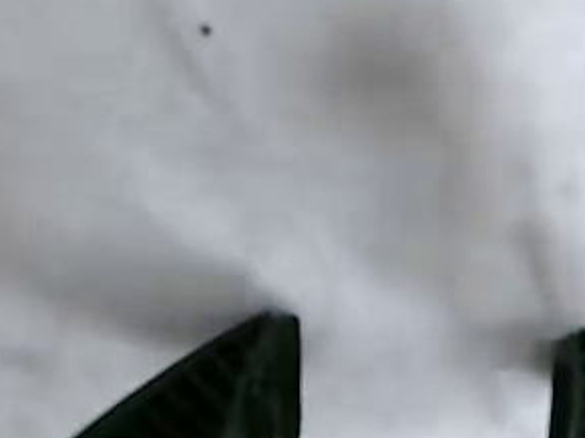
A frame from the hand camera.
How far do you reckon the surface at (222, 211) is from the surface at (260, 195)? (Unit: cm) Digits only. 0.6
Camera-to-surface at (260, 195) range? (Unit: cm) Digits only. 11.5
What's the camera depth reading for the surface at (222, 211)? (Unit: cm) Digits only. 11.6
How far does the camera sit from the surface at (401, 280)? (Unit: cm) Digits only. 12.2
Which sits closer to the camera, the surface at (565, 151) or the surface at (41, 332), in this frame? surface at (565, 151)
